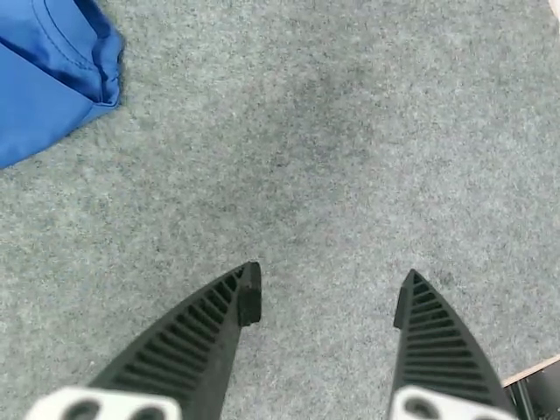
Q1. Depth to the surface at <501, 33>, please.
(a) 0.202 m (b) 0.110 m (c) 0.060 m (d) 0.371 m
A1. (d) 0.371 m

Q2. I'd like the distance from the camera to the surface at <220, 80>.
(a) 0.543 m (b) 0.174 m (c) 0.961 m (d) 0.307 m
A2. (d) 0.307 m

Q3. What is the true 3D distance from the surface at <194, 186> to the surface at <220, 80>?
(a) 0.086 m (b) 0.051 m
A3. (a) 0.086 m

Q4. Please identify which of the surface at <330, 263> and the surface at <530, 30> is nearest the camera.
(a) the surface at <330, 263> (b) the surface at <530, 30>
A4. (a) the surface at <330, 263>

Q5. Between the surface at <81, 20> and the surface at <530, 30>, how far is it?
(a) 0.394 m (b) 0.195 m
A5. (a) 0.394 m

